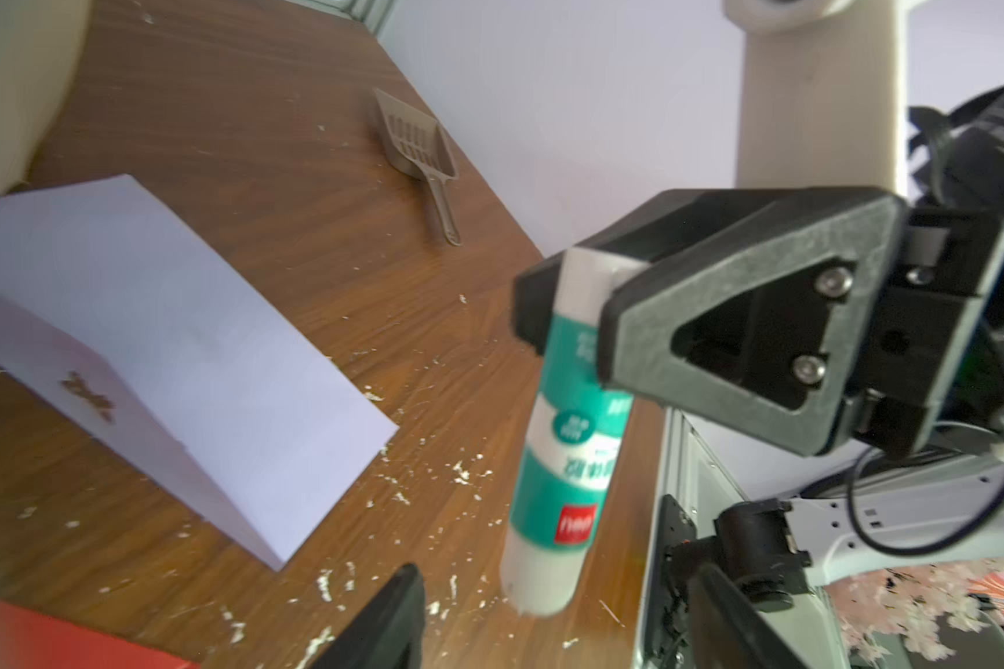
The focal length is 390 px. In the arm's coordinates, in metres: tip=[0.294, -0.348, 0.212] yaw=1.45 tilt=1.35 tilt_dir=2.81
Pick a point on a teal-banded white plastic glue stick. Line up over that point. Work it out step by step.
Teal-banded white plastic glue stick: at (570, 511)
Spot straight below the gripper: (516, 588)
Error right in the picture ≈ -0.005 m (measured parallel to the ground, though from here the point appears right of the landing spot)
Error up in the picture ≈ 0.009 m
Picture right, in the arm's axes = (cos(yaw), sin(yaw)) = (cos(1.45), sin(1.45)) = (0.121, 0.993)
Picture up, in the arm's axes = (-sin(yaw), cos(yaw)) = (-0.993, 0.121)
Move = error right × picture right + error up × picture up = -0.005 × (0.121, 0.993) + 0.009 × (-0.993, 0.121) = (-0.010, -0.004) m
Goal = tip + move = (0.294, -0.348) + (-0.010, -0.004) = (0.284, -0.352) m
Length of the move = √((-0.010)² + (-0.004)²) = 0.011 m
Already lined up (within 0.02 m)? 0.011 < 0.02, so yes
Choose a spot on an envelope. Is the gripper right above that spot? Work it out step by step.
Envelope: at (137, 331)
Spot straight below the gripper: (516, 588)
Error right in the picture ≈ -0.139 m
Error up in the picture ≈ 0.126 m
Picture right, in the arm's axes = (cos(yaw), sin(yaw)) = (cos(1.45), sin(1.45)) = (0.121, 0.993)
Picture up, in the arm's axes = (-sin(yaw), cos(yaw)) = (-0.993, 0.121)
Move = error right × picture right + error up × picture up = -0.139 × (0.121, 0.993) + 0.126 × (-0.993, 0.121) = (-0.142, -0.123) m
Goal = tip + move = (0.294, -0.348) + (-0.142, -0.123) = (0.152, -0.471) m
Length of the move = √((-0.142)² + (-0.123)²) = 0.188 m
Lined up (within 0.02 m)? 0.188 ≥ 0.02, so no
